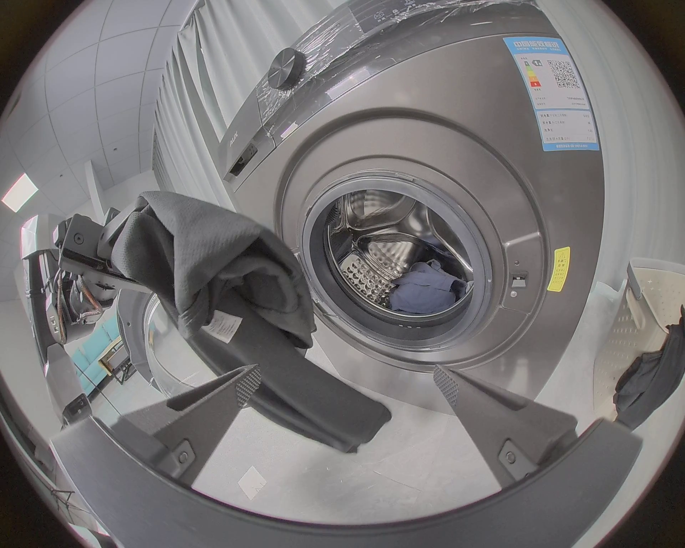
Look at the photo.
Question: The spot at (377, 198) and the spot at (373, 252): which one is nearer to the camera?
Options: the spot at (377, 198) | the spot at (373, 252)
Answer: the spot at (377, 198)

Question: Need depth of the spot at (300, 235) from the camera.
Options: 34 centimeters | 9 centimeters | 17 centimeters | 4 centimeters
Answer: 34 centimeters

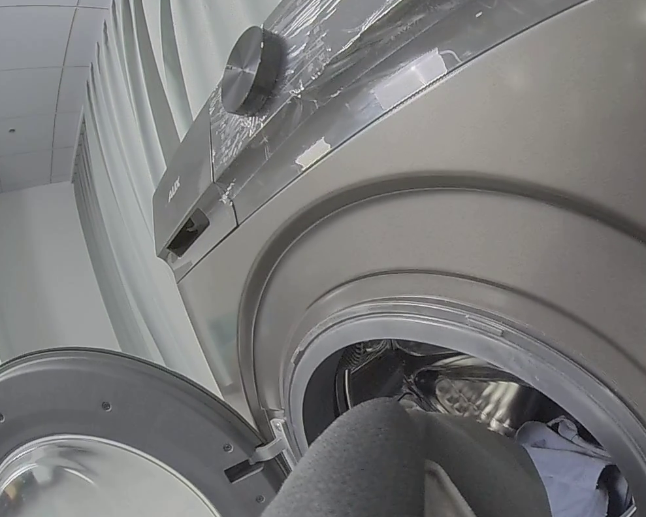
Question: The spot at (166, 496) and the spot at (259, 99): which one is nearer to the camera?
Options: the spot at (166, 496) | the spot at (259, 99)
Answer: the spot at (259, 99)

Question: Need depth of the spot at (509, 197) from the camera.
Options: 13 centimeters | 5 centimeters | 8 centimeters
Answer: 13 centimeters

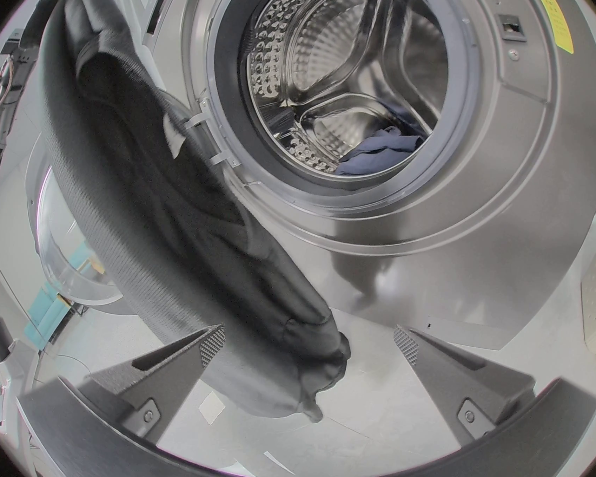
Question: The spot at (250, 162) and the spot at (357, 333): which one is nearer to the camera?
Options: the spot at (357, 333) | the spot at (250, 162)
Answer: the spot at (250, 162)

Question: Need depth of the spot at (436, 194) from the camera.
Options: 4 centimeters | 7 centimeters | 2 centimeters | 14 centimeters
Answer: 14 centimeters

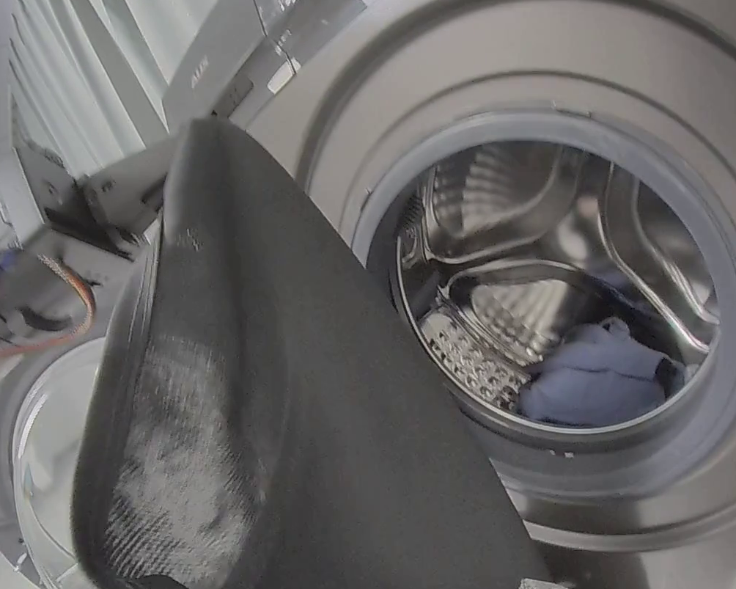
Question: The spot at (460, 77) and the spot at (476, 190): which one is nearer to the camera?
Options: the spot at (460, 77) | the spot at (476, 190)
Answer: the spot at (460, 77)

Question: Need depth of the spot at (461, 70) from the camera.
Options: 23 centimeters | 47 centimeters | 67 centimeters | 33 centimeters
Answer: 23 centimeters

